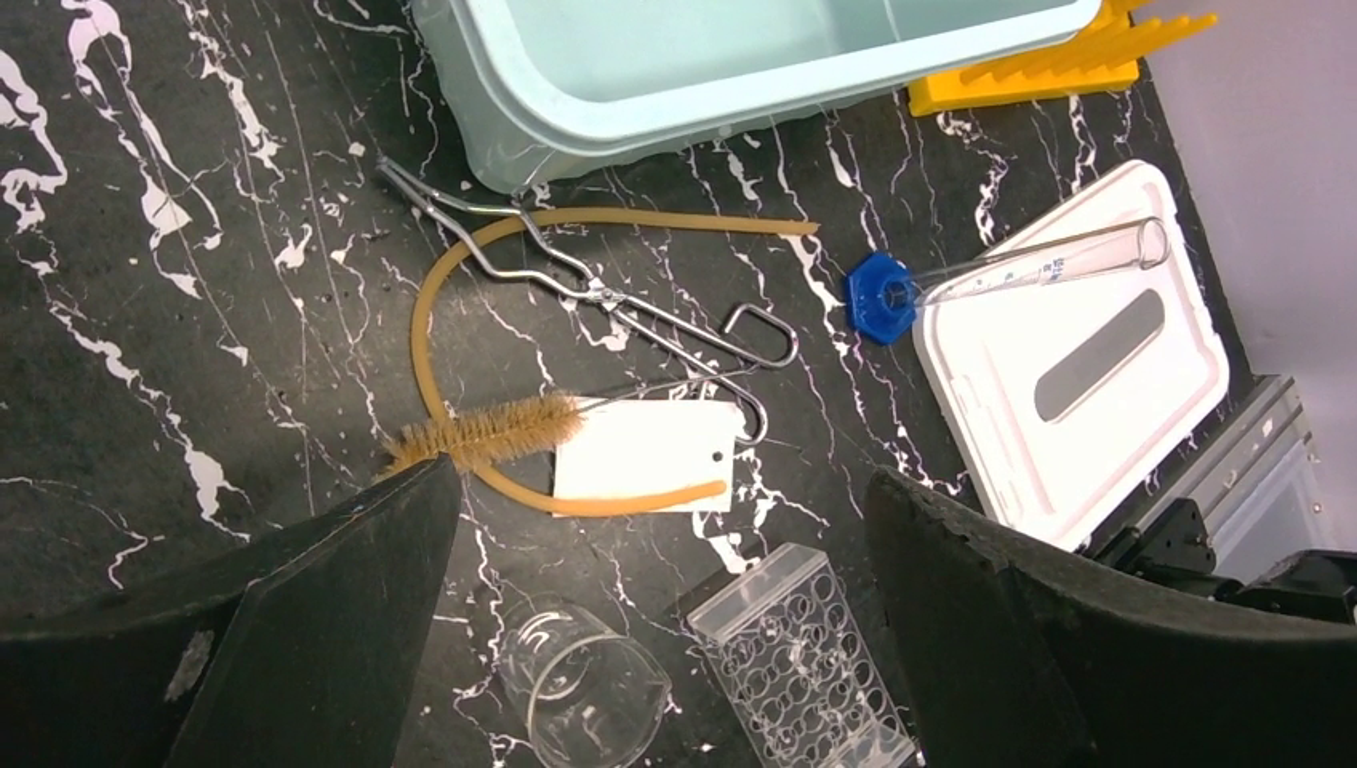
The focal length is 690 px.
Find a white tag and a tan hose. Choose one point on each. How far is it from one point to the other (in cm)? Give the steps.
White tag: pixel (652, 447), depth ≈ 35.7 cm
Tan hose: pixel (581, 508), depth ≈ 33.8 cm
Difference across the image ≈ 4.4 cm
Depth difference = 35.7 − 33.8 = 1.9 cm
Total distance = √(difference across the image² + depth difference²) = √(4.4² + 1.9²) = 4.8 cm
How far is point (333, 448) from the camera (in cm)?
30.0
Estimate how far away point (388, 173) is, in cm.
28.9
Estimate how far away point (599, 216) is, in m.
0.352
